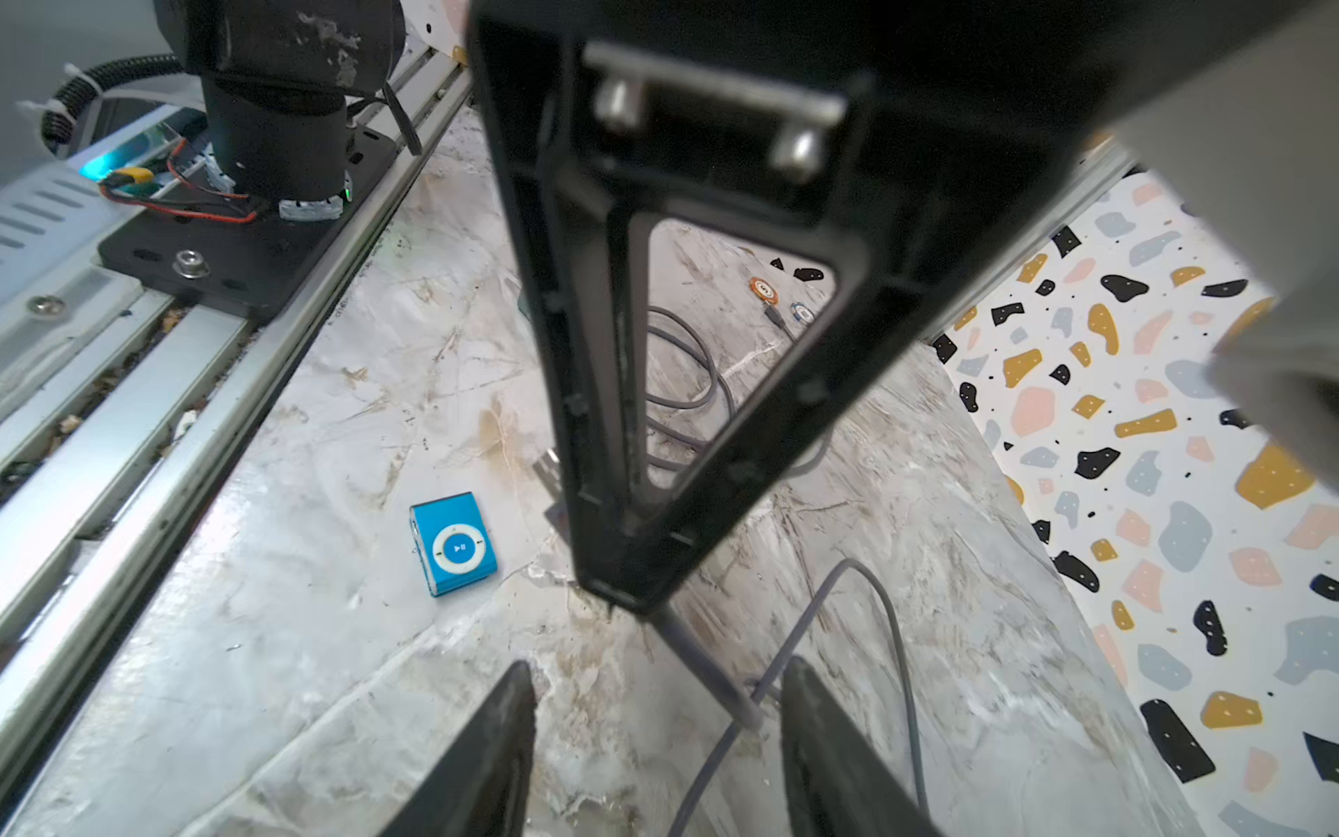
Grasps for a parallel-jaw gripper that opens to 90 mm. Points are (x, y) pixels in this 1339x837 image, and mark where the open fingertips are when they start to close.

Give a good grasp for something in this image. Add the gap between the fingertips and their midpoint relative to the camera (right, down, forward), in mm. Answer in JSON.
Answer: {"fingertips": [[391, 560], [503, 528]], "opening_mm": 51, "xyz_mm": [-99, 57, 224]}

